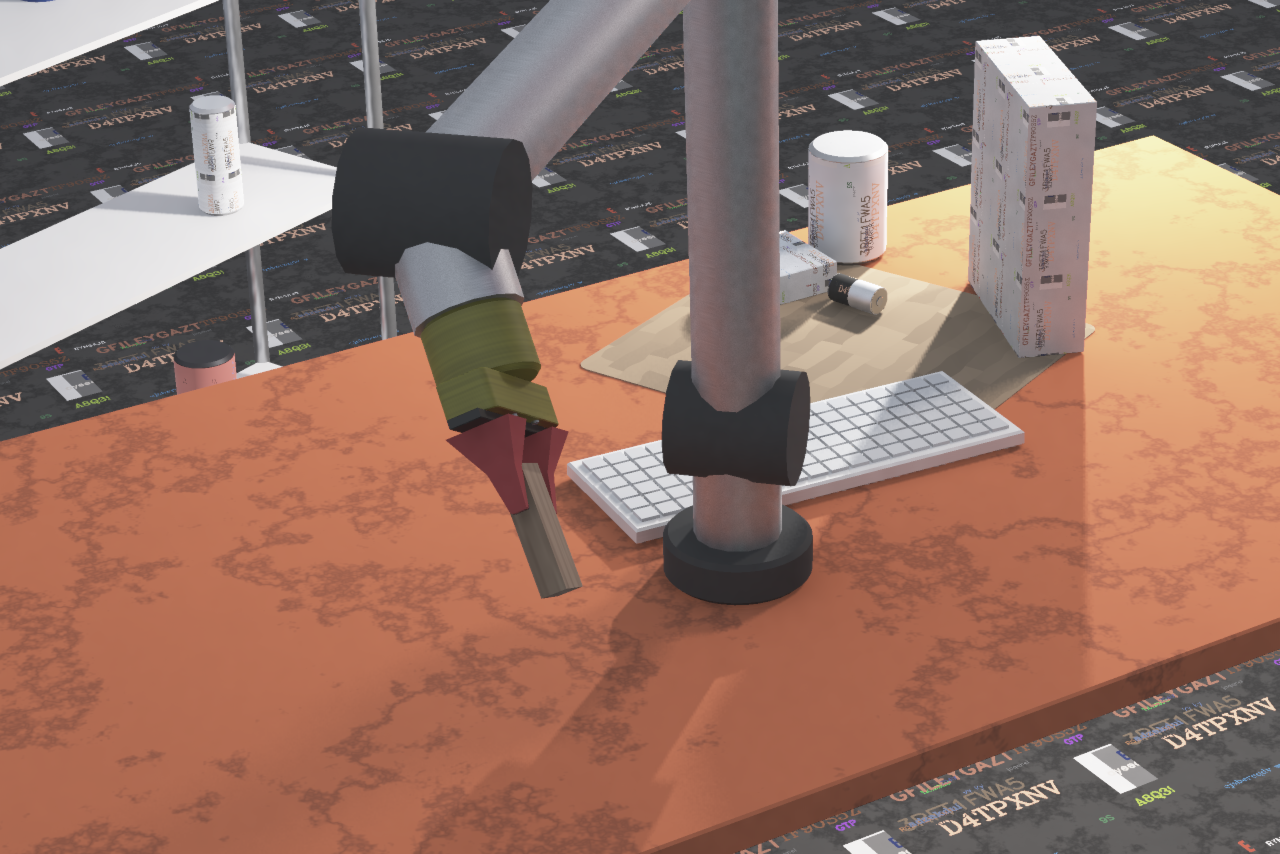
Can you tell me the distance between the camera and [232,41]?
362.3 centimetres

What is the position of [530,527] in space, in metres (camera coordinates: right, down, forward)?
(-0.062, 0.057, 1.676)

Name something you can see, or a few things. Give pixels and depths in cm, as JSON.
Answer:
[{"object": "box", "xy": [1031, 195], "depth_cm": 252.8}, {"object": "battery", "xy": [857, 294], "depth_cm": 267.9}]

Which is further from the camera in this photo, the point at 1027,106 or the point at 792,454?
the point at 1027,106

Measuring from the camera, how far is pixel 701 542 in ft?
7.380

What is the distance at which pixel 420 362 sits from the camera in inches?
103.15

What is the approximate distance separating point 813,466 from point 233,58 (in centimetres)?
148.0

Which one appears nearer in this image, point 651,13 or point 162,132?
point 651,13

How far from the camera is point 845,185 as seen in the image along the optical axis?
2742 millimetres

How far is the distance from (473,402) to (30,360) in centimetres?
303.6

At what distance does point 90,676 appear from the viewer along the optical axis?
85.16 inches

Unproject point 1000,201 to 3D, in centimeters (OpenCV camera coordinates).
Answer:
(31.8, -19.9, 260.7)

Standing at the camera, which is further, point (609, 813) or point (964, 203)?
point (964, 203)

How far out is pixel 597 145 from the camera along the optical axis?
5314 millimetres

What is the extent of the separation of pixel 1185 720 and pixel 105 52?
9.854 feet

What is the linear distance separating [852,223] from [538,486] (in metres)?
1.120

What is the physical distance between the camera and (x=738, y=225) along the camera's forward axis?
6.912 feet

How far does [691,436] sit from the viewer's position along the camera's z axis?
218.9 cm
